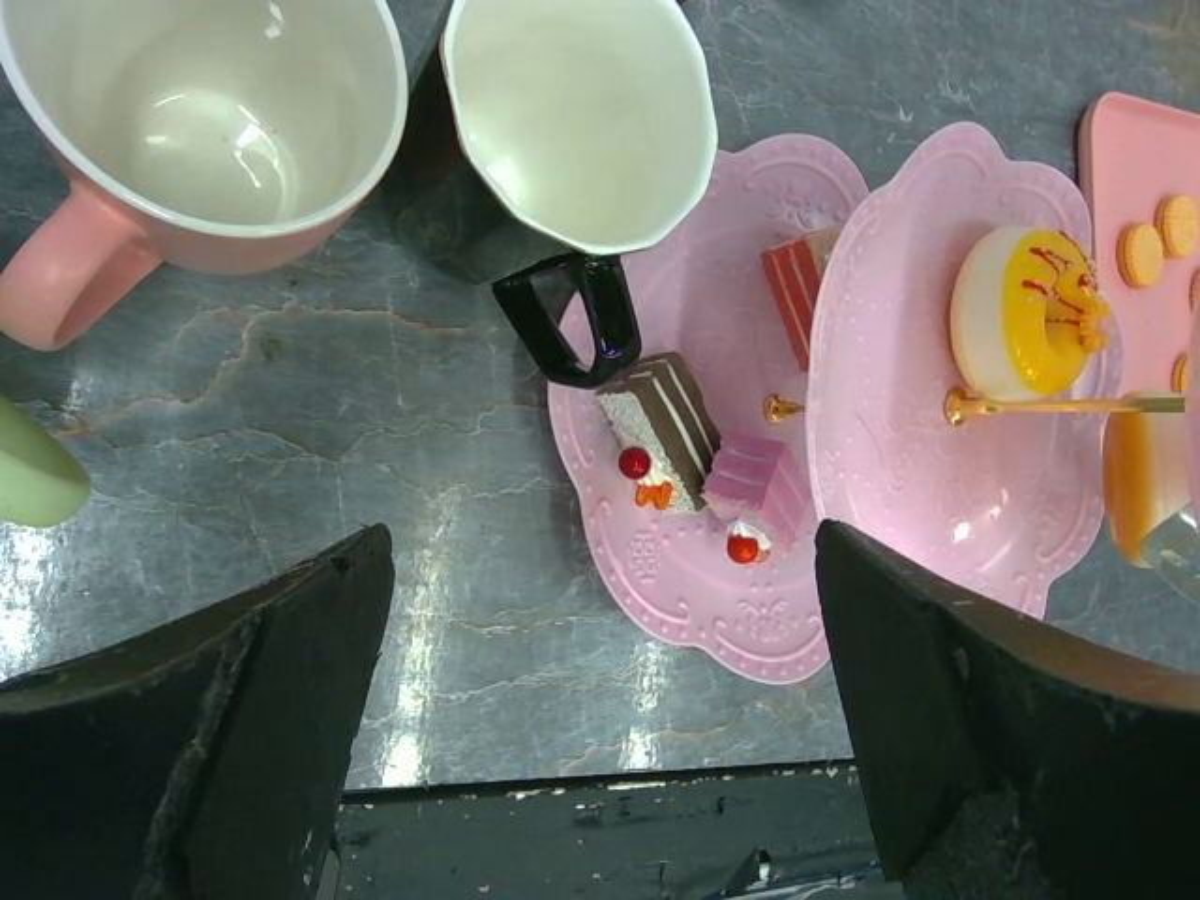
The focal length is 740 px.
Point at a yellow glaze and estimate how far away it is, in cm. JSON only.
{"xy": [1052, 308], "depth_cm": 26.3}
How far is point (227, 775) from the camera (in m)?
0.087
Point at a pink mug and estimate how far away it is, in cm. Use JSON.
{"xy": [218, 132], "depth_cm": 24.4}
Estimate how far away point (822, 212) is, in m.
0.376
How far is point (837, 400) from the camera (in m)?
0.238
